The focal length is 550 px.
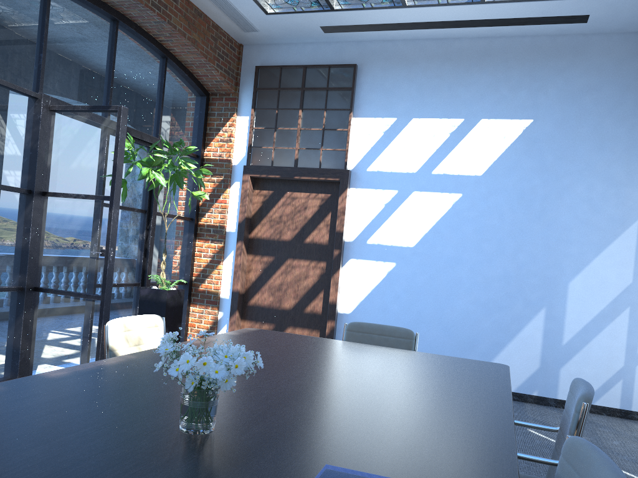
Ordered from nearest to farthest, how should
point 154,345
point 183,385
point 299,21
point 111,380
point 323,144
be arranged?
point 183,385 → point 111,380 → point 154,345 → point 299,21 → point 323,144

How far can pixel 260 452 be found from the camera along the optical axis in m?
1.58

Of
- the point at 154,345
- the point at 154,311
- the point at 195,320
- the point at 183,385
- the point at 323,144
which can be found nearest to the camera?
the point at 183,385

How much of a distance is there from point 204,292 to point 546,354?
4172 mm

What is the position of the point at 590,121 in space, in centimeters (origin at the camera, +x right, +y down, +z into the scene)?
(288, -149, 585)

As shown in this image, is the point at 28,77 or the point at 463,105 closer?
the point at 28,77

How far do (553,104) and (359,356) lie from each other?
420 centimetres

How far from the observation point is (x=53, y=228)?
478 cm

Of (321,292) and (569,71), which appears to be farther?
(321,292)

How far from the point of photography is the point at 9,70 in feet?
14.6

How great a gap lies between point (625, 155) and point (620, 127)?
302 mm

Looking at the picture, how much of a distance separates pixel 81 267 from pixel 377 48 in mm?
4215

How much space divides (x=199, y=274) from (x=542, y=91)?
4638 millimetres

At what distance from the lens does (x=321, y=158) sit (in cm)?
674

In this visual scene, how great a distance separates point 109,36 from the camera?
18.0ft

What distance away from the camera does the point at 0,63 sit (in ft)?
14.4

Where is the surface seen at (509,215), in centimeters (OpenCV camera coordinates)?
(211, -50, 609)

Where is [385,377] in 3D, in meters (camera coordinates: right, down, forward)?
(0.33, 0.58, 2.75)

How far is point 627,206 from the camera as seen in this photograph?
572cm

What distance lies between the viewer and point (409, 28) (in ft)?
22.6

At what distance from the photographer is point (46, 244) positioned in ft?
15.7

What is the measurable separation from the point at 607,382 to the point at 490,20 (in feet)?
14.0

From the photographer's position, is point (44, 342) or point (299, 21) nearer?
point (44, 342)
